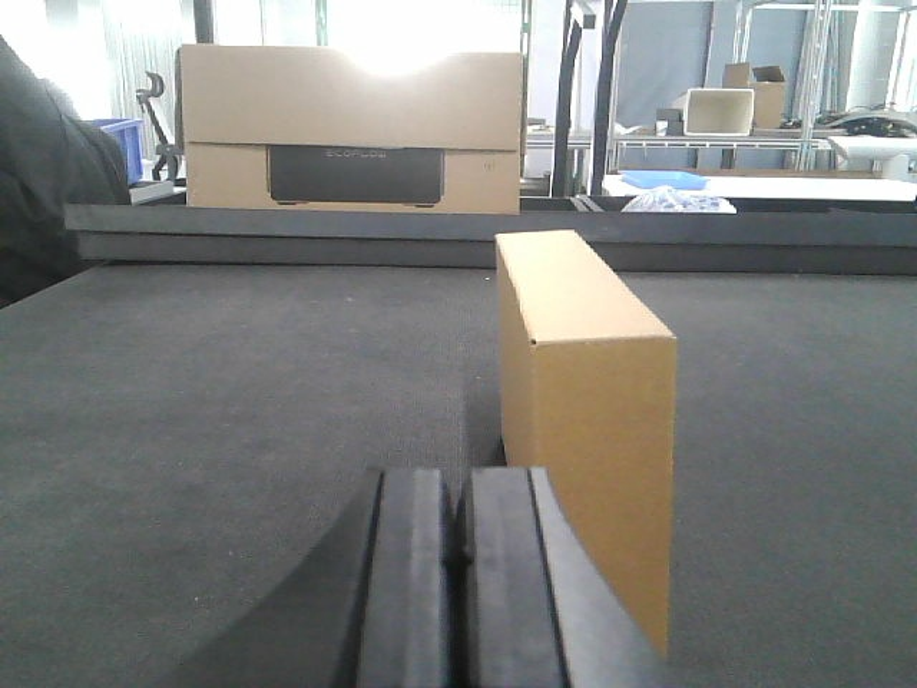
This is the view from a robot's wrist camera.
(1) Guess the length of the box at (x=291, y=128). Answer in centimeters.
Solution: 44.9 centimeters
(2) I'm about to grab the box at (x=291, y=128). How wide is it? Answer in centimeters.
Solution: 19.3 centimeters
